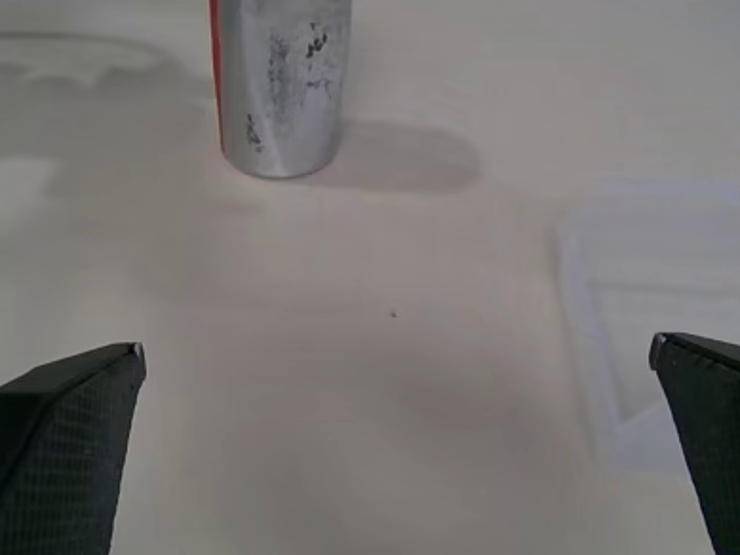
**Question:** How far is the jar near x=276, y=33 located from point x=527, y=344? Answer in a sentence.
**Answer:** It comes to 140 millimetres.

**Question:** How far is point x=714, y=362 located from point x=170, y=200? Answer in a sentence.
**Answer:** It comes to 245 millimetres.

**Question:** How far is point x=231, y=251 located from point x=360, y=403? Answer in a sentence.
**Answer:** It comes to 84 millimetres.

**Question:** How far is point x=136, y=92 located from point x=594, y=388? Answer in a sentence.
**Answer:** It comes to 242 millimetres.

